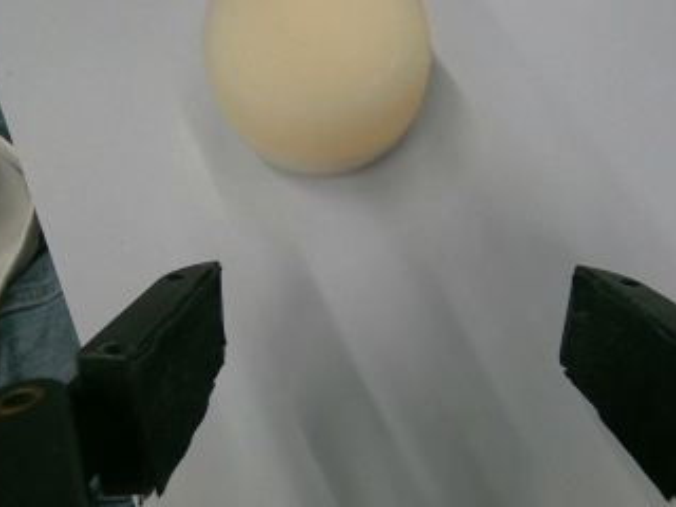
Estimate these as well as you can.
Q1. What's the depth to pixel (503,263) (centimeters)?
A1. 13.6 centimetres.

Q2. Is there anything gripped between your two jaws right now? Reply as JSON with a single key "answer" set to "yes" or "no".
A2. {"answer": "no"}

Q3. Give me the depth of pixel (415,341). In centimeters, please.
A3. 13.2 centimetres.

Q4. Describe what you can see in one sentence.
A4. A smooth, rounded cream-coloured object sits on a white surface beyond my open black gripper jaws, with some blue denim and part of a white object at the left edge.

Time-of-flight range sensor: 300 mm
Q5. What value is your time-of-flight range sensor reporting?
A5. My time-of-flight range sensor reads 300 mm.

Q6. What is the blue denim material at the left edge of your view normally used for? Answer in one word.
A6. Clothing

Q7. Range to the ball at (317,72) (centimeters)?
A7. 11.8 centimetres.

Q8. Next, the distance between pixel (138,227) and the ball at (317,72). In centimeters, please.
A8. 7.6 centimetres.

